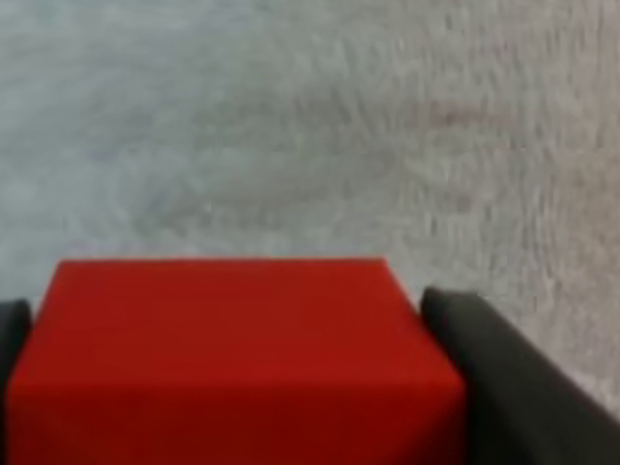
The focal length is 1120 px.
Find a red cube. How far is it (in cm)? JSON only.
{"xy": [211, 410], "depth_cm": 10.4}
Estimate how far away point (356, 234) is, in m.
0.296
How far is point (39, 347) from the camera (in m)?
0.114
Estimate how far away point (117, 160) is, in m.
0.301
